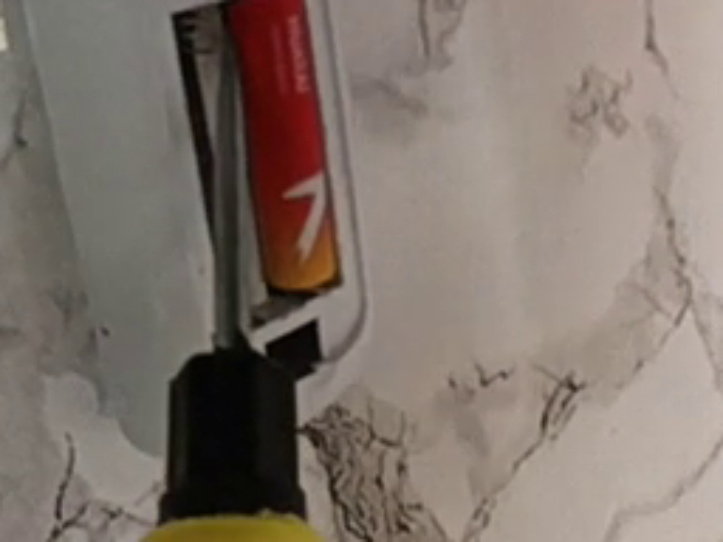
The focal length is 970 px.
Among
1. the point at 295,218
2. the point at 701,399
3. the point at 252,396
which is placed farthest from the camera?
the point at 701,399

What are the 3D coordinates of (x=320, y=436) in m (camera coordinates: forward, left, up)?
(0.174, 0.007, -0.030)

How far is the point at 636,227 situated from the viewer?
0.195 meters

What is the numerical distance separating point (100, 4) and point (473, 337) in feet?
0.325

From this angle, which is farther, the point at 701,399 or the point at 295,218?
the point at 701,399

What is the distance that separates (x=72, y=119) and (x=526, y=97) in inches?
3.35

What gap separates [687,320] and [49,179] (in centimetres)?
13.9

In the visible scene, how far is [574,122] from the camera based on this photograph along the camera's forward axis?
0.181 metres

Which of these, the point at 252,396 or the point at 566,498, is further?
the point at 566,498

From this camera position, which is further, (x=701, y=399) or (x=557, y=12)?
(x=701, y=399)

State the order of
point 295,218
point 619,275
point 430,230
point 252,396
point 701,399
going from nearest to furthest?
point 252,396 < point 295,218 < point 430,230 < point 619,275 < point 701,399

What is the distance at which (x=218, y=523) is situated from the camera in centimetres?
8.3

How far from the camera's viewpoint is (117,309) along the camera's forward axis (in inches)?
5.40

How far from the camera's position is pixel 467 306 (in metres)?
0.180

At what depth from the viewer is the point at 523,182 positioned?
17.9 centimetres

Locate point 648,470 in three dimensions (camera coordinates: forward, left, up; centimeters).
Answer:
(21.6, -6.6, -4.6)

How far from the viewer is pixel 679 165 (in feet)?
0.643

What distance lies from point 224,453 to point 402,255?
8.6 cm

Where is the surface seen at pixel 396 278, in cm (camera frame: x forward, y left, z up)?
(17.2, -0.6, -0.1)

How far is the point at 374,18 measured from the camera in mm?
157

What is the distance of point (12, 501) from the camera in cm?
15.2

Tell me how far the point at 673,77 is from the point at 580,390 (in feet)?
0.217

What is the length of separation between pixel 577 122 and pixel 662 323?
0.052 metres
